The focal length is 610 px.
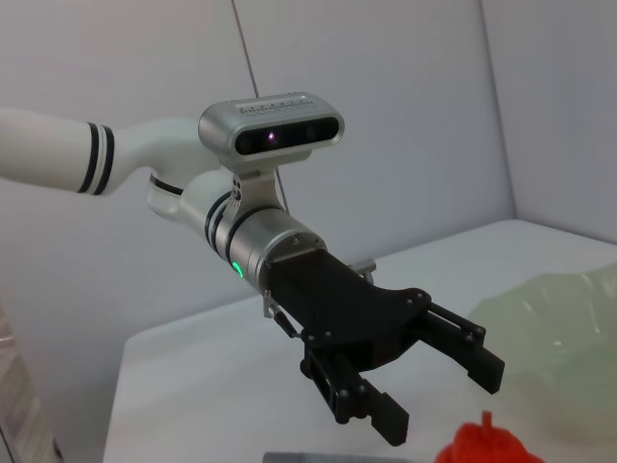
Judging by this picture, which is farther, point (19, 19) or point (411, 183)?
point (411, 183)

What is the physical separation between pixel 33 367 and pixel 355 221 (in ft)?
1.588

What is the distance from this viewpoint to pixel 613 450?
38.5cm

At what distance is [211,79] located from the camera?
81.0 centimetres

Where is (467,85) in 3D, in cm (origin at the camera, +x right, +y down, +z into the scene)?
(23.1, -21.2, 89.1)

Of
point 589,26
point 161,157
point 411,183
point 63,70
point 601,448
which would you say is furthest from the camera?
point 411,183

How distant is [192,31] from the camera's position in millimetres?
792

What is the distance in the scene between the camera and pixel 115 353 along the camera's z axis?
0.849m

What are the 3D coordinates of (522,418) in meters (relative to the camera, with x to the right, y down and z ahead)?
(0.153, 0.134, 0.440)

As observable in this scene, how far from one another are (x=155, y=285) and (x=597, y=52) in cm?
61.1

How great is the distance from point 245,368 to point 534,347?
294 mm

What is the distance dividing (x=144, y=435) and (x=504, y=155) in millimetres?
650

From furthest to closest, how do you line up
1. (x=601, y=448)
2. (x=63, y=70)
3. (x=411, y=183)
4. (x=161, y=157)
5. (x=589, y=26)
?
(x=411, y=183) > (x=63, y=70) > (x=589, y=26) > (x=161, y=157) > (x=601, y=448)

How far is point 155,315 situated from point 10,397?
81.06 inches

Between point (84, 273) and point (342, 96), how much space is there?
16.65 inches

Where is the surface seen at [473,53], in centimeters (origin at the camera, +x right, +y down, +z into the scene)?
(23.7, -25.6, 88.4)

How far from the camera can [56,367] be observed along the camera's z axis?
835mm

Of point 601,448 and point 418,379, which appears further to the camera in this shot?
point 418,379

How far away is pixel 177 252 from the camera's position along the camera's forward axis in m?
0.843

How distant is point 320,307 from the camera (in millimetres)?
337

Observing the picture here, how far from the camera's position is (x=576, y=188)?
30.17 inches

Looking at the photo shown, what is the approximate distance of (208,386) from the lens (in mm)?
623

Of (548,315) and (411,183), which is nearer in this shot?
(548,315)
